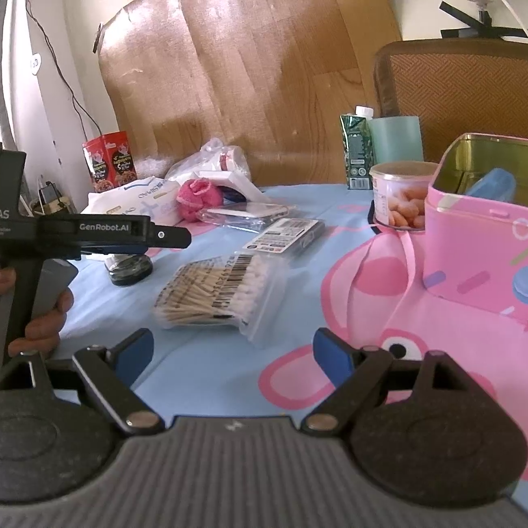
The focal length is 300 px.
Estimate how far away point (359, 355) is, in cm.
9.0
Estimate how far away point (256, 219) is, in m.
0.353
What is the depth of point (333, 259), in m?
0.245
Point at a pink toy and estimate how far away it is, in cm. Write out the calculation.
Position in the image: (198, 195)
Edge pixels: (178, 208), (215, 186)
Size in the image = √((215 − 178)² + (208 − 186)²) = 43 px
Physical size ≈ 6.3 cm
Depth = focal length × physical size / size in the image = 300 × 6.3 / 43 = 44.0 cm
